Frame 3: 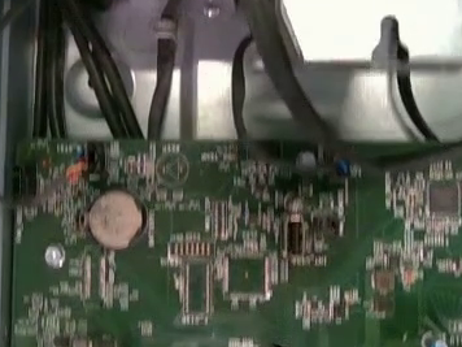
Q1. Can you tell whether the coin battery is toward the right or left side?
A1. Left

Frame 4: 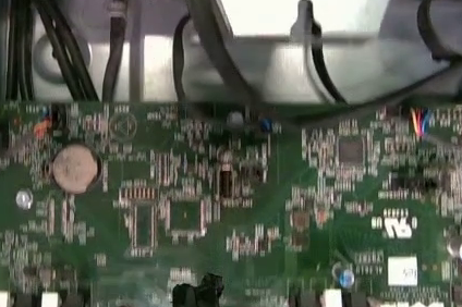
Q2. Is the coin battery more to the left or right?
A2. Left

